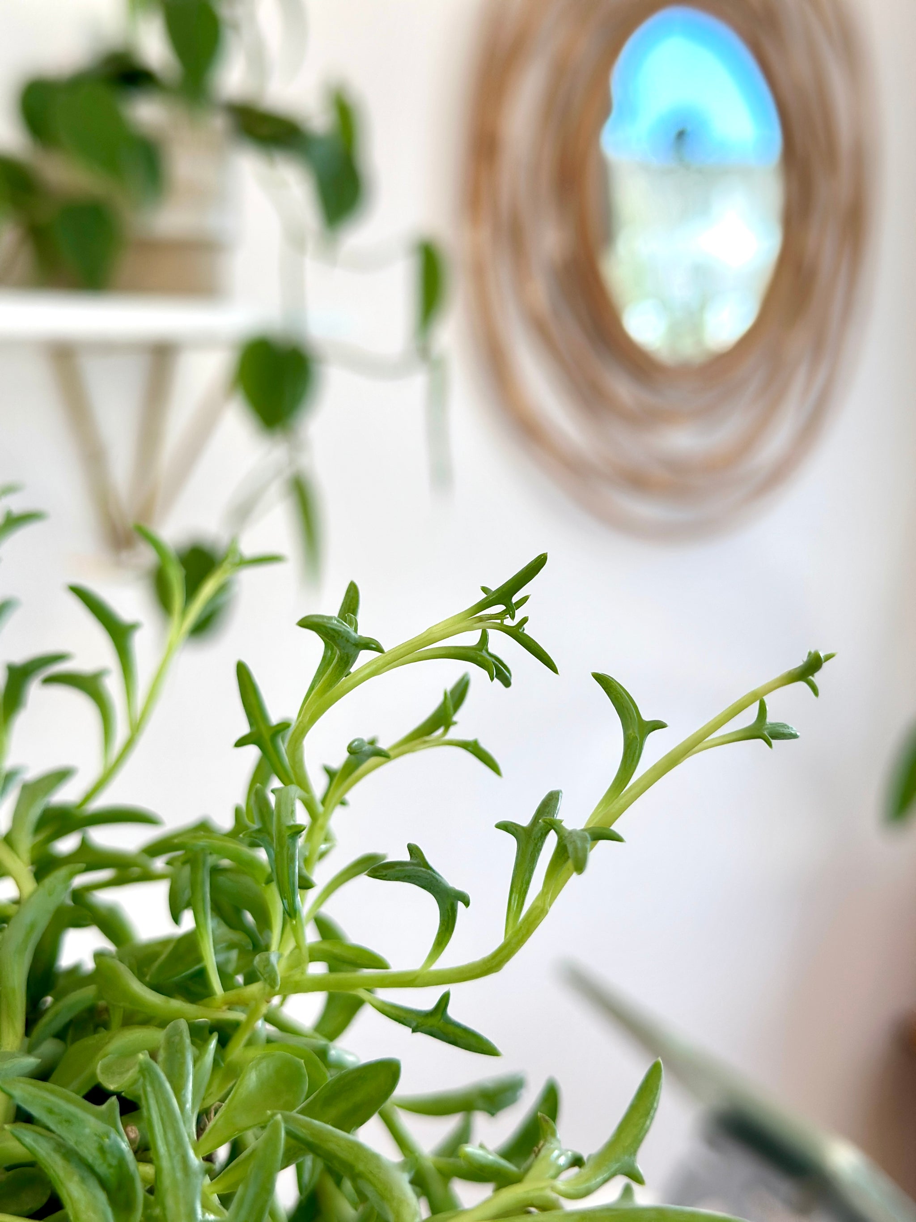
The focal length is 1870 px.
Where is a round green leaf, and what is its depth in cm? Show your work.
Location: (275, 380)
Edges: (265, 338), (282, 428)
Size in pixels = √((282 − 265)² + (428 − 338)²) = 92 px
Real size ≈ 6.6 cm
Distance from the camera = focal length × real size / size in pixels = 1870 × 6.6 / 92 = 134.2 cm
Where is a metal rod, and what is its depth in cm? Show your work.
Location: (89, 446)
Edges: (57, 343), (121, 549)
Size in pixels = √((121 − 57)² + (549 − 343)²) = 216 px
Real size ≈ 15.8 cm
Distance from the camera = focal length × real size / size in pixels = 1870 × 15.8 / 216 = 136.8 cm
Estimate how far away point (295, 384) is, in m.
1.335
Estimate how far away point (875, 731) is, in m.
2.016
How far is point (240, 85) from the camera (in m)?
1.440
